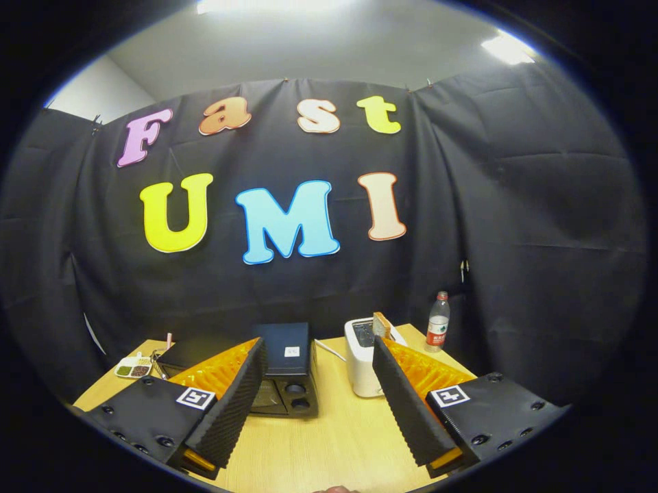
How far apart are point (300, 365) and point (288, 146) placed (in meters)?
0.840

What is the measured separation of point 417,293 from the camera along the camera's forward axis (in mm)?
916

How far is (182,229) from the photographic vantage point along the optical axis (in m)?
0.674

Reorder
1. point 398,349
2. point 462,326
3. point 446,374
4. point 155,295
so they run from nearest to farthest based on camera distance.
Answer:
point 446,374 < point 398,349 < point 155,295 < point 462,326

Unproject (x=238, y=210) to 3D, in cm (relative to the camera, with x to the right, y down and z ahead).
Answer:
(-32.3, -15.0, 73.9)

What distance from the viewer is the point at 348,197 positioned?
2.794ft

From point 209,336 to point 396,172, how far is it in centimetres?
98.3

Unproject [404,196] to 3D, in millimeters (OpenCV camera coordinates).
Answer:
(329, -254, 907)

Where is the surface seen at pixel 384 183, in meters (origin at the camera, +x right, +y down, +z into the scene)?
(0.234, -0.304, 0.881)

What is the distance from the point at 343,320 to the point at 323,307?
0.364 feet

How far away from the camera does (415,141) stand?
0.916 metres

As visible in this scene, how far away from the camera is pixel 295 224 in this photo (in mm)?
796

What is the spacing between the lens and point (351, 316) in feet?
2.826

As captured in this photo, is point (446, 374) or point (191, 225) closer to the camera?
point (446, 374)

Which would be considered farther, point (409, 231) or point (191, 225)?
point (409, 231)

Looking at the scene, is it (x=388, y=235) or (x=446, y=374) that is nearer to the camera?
(x=446, y=374)

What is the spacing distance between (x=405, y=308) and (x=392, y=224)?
435mm

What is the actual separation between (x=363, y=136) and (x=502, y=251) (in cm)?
83.5

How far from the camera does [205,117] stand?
0.671 m

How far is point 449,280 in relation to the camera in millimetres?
898

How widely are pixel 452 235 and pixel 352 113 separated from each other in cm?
80.6

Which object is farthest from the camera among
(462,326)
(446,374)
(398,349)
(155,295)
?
(462,326)

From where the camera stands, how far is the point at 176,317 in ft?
2.159
